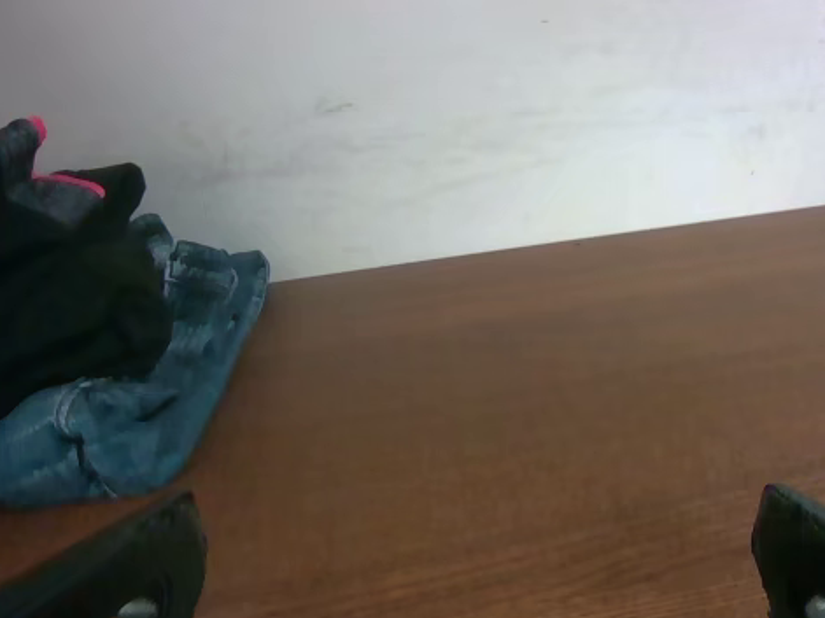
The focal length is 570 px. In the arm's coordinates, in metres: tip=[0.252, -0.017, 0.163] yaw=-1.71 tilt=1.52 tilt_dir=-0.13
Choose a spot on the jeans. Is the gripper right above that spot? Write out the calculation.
Jeans: pixel (98, 438)
Spot straight below the gripper: below the picture
Offset right in the picture ≈ -0.238 m
Offset up in the picture ≈ 0.189 m
Picture right, in the arm's axes = (cos(yaw), sin(yaw)) = (cos(-1.71), sin(-1.71)) = (-0.139, -0.990)
Picture up, in the arm's axes = (-sin(yaw), cos(yaw)) = (0.990, -0.139)
Move = offset right × picture right + offset up × picture up = -0.238 × (-0.139, -0.990) + 0.189 × (0.990, -0.139) = (0.220, 0.209) m
New position = tip + move = (0.252, -0.017) + (0.220, 0.209) = (0.472, 0.192) m
Length of the move = √(0.220² + 0.209²) = 0.303 m
Lined up (within 0.02 m)? 0.303 ≥ 0.02, so no
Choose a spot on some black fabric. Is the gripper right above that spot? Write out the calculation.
Black fabric: pixel (44, 305)
Spot straight below the gripper: below the picture
Offset right in the picture ≈ -0.278 m
Offset up in the picture ≈ 0.240 m
Picture right, in the arm's axes = (cos(yaw), sin(yaw)) = (cos(-1.71), sin(-1.71)) = (-0.139, -0.990)
Picture up, in the arm's axes = (-sin(yaw), cos(yaw)) = (0.990, -0.139)
Move = offset right × picture right + offset up × picture up = -0.278 × (-0.139, -0.990) + 0.240 × (0.990, -0.139) = (0.276, 0.242) m
New position = tip + move = (0.252, -0.017) + (0.276, 0.242) = (0.528, 0.225) m
Length of the move = √(0.276² + 0.242²) = 0.367 m
Lined up (within 0.02 m)? 0.367 ≥ 0.02, so no
